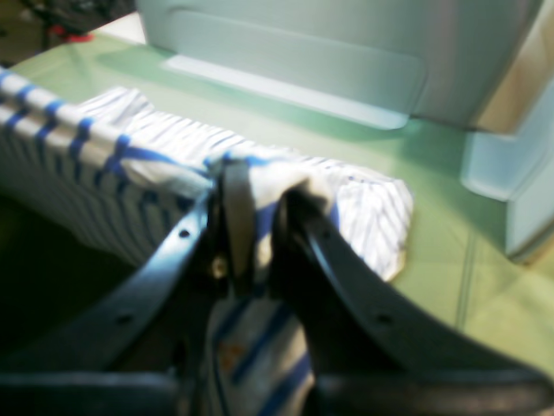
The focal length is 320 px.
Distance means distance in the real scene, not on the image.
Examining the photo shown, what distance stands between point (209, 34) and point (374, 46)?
31.9 centimetres

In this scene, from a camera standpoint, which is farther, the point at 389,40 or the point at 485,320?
the point at 389,40

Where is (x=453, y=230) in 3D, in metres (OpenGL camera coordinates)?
(0.226, -0.029, -0.422)

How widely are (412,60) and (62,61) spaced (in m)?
0.718

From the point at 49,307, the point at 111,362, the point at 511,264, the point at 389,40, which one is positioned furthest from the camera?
the point at 389,40

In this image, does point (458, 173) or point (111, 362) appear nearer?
point (111, 362)

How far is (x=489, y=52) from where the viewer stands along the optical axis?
45.9 centimetres

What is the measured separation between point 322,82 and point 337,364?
0.587m

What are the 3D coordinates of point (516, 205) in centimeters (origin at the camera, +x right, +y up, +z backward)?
(30.4, 0.3, -42.0)

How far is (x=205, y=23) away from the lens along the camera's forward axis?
606 mm

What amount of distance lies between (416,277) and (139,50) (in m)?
0.742

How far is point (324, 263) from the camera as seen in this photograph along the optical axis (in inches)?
2.91

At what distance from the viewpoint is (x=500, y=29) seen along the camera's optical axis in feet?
1.431

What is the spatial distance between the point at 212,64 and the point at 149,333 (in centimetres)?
69.8

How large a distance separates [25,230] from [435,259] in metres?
0.490

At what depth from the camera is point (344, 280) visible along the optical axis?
0.068 m

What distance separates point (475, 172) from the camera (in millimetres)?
481

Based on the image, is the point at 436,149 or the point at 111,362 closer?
the point at 111,362

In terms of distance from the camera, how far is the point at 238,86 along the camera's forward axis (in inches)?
24.76

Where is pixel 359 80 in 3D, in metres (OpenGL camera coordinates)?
(0.142, 0.221, -0.558)

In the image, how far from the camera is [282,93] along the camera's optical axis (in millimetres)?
605

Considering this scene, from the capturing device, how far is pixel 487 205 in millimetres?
453

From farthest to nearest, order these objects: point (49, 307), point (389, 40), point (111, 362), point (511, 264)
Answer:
point (389, 40), point (511, 264), point (49, 307), point (111, 362)
